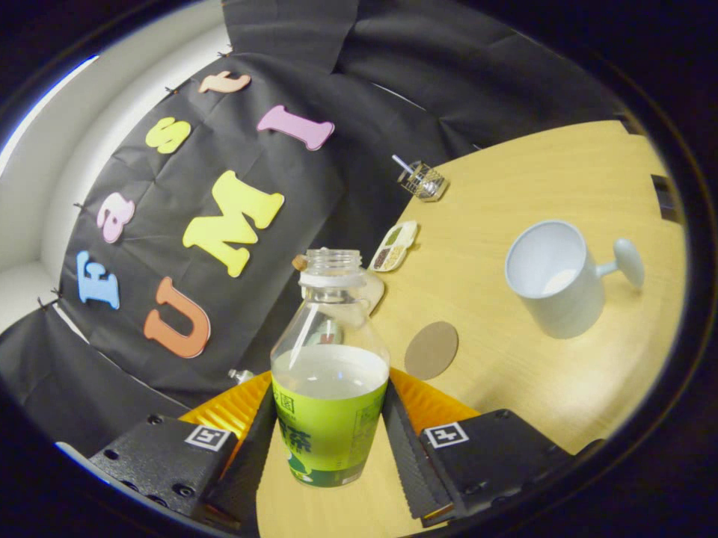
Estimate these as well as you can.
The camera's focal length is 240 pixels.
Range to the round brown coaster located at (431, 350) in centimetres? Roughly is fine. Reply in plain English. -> Close to 34 cm.
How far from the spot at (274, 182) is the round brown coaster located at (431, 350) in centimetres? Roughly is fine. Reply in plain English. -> 76 cm
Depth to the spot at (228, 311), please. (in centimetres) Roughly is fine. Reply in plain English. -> Depth: 76 cm.
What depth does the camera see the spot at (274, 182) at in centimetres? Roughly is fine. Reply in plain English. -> 75 cm or so.
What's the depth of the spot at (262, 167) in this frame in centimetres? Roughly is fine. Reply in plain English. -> Close to 74 cm.
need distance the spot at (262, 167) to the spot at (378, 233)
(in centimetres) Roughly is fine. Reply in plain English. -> Roughly 50 cm in a straight line.
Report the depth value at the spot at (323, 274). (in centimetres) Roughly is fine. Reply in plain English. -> 11 cm or so.
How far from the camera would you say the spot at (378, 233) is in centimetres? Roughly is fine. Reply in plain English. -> Its depth is about 83 cm.
